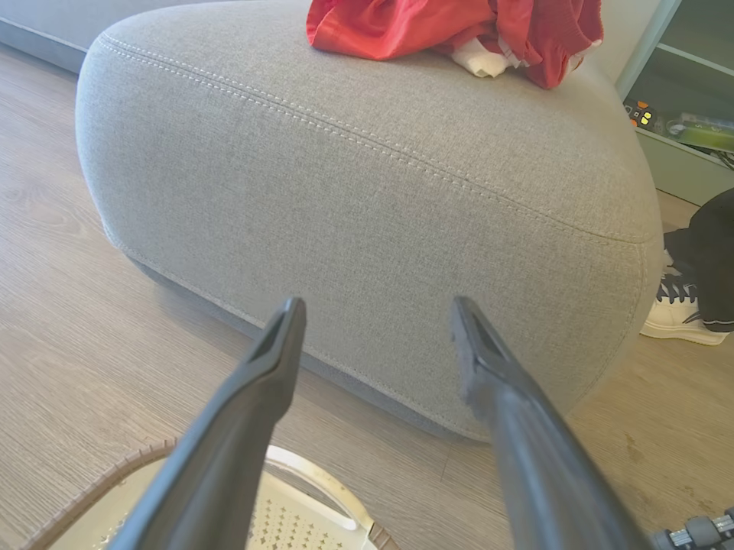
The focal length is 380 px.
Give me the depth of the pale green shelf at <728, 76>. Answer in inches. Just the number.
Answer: 43.9
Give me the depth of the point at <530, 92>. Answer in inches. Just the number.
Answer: 13.0
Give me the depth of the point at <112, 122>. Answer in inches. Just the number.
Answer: 13.2
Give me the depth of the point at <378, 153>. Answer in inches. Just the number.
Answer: 10.2
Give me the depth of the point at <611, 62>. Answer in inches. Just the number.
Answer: 49.6
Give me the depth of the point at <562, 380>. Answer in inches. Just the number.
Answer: 11.1
